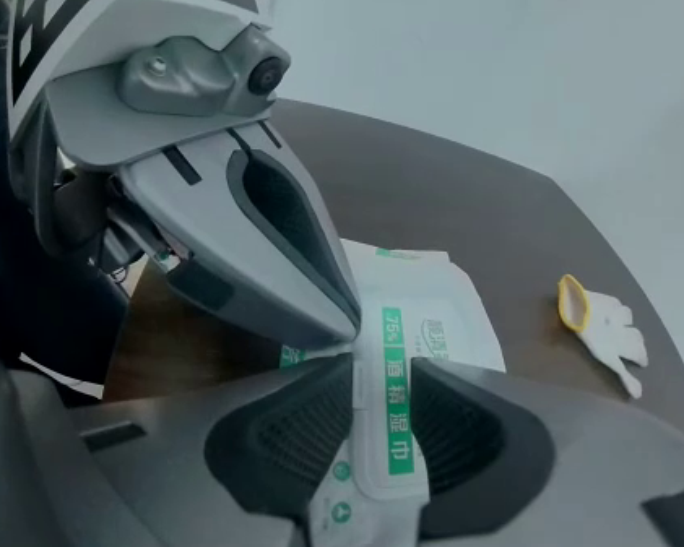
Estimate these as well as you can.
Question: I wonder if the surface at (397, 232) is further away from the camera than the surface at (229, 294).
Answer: Yes.

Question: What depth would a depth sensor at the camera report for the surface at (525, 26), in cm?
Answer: 42.4 cm.

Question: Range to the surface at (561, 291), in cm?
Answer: 22.5 cm.

